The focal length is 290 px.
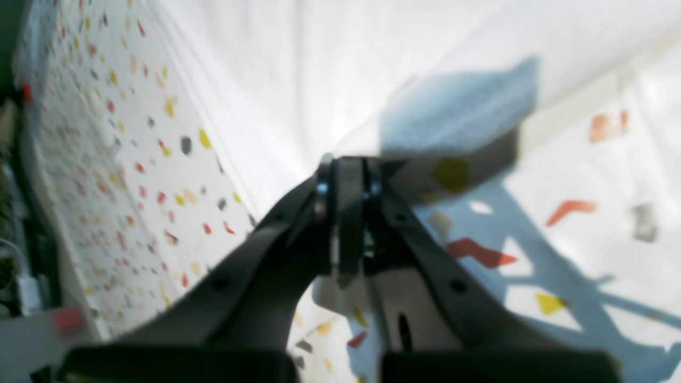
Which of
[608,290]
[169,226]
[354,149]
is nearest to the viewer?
[608,290]

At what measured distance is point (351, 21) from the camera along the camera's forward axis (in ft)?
0.336

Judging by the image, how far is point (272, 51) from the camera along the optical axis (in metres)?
0.125

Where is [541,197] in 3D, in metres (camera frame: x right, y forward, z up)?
(0.057, 0.084, -0.001)

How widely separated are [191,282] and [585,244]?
22.9cm

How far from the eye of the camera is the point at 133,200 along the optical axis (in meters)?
0.239

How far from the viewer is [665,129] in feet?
0.223

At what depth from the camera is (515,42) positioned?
78 millimetres

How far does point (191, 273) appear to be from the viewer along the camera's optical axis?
0.209m

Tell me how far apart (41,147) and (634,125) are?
0.560 meters

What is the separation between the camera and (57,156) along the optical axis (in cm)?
33.9

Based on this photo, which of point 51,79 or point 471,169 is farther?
point 51,79

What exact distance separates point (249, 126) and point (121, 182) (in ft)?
0.596

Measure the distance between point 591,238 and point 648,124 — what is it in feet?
0.104

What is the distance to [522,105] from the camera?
8.1 cm

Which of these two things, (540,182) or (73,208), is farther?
(73,208)

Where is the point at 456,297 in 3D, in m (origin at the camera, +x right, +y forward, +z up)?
(0.023, 0.061, -0.022)

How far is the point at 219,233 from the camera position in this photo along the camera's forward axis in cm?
17.9

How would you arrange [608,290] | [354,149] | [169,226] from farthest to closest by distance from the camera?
[169,226] > [354,149] > [608,290]

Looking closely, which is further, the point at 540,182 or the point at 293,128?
the point at 293,128

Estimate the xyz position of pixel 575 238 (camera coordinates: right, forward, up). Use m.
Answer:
(0.066, 0.082, -0.012)

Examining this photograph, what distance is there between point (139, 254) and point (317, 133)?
0.753 ft

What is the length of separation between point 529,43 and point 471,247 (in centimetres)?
6.3
